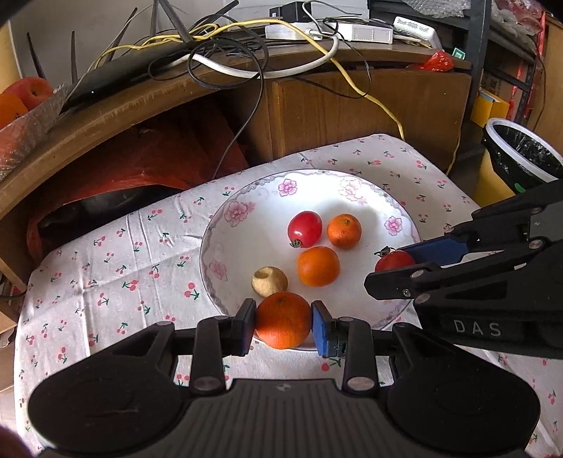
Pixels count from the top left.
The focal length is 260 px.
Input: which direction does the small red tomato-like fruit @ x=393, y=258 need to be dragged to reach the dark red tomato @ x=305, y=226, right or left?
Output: Left.
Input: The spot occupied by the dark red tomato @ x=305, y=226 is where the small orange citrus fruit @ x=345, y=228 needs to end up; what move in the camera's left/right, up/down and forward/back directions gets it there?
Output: 0.033m to the left, 0.001m up, 0.005m forward.
